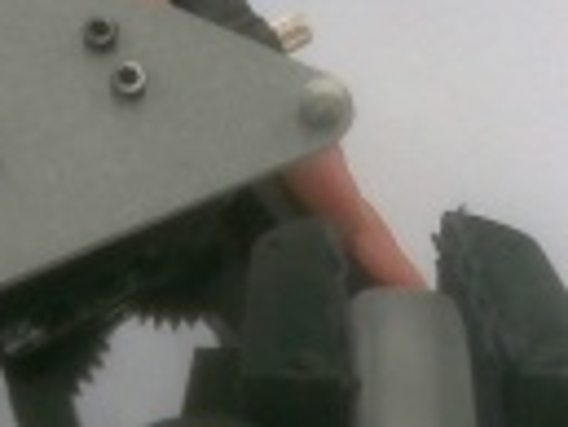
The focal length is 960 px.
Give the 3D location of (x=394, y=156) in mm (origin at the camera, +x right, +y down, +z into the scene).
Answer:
(42, -22, 364)

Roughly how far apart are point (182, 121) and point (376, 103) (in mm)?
267

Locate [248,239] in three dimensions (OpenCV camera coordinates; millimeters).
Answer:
(-6, 5, 175)

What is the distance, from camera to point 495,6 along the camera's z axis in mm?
426

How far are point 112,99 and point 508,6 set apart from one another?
1.080 feet

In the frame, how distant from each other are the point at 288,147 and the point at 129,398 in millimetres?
189

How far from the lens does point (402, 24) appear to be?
429mm

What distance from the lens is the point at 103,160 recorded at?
5.03 inches

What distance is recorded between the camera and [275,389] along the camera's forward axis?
75 mm

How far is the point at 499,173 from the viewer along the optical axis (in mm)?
348

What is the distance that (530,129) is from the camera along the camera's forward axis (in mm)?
362

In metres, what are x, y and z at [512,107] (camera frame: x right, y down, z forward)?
(0.090, -0.041, 0.374)

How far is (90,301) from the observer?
161mm

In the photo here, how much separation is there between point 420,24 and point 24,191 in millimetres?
325

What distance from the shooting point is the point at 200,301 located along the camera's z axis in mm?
175

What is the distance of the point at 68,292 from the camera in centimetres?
15.9
